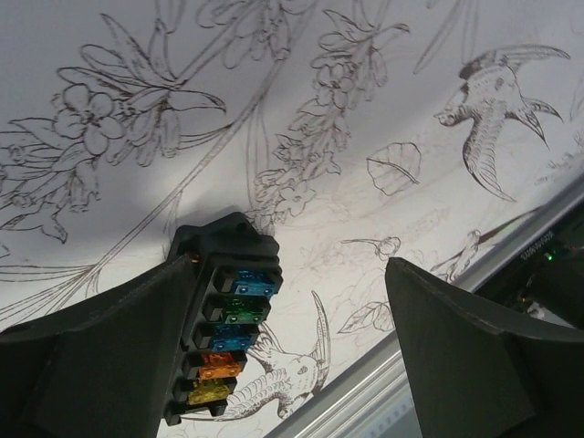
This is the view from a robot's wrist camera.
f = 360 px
left/right distance from the fingertips to the yellow fuse located at (212, 390) -> 3.1 centimeters to the left.
What's the camera depth reading for the yellow fuse located at (212, 390)? -> 16.7 centimeters.
